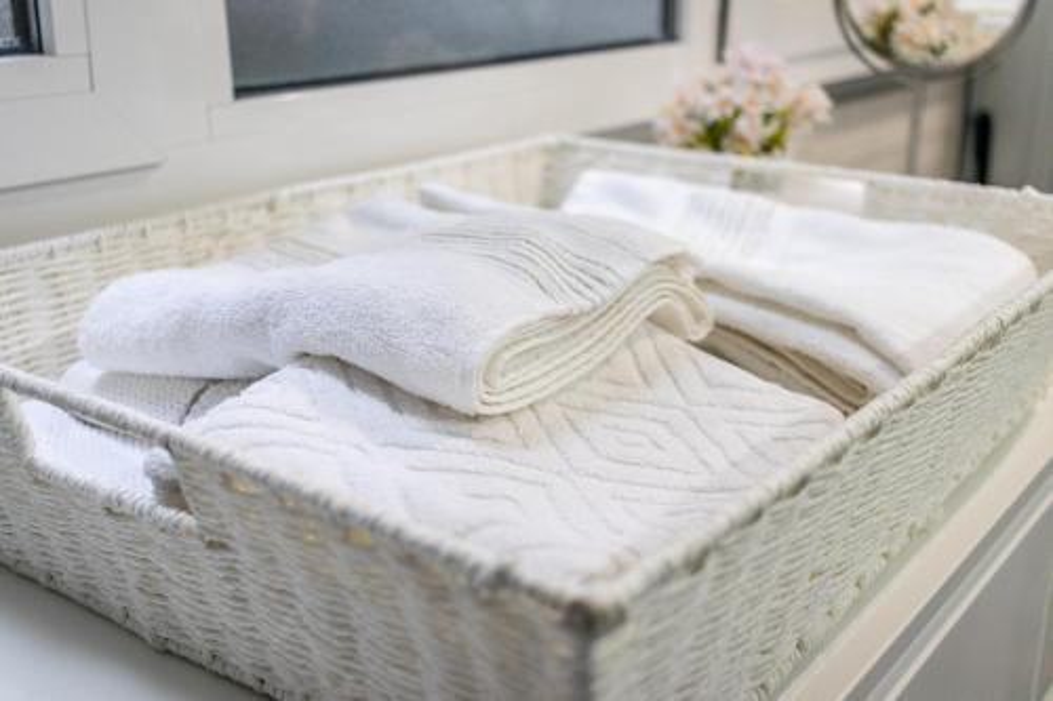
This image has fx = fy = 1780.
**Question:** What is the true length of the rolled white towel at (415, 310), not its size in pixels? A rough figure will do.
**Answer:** 0.31 metres.

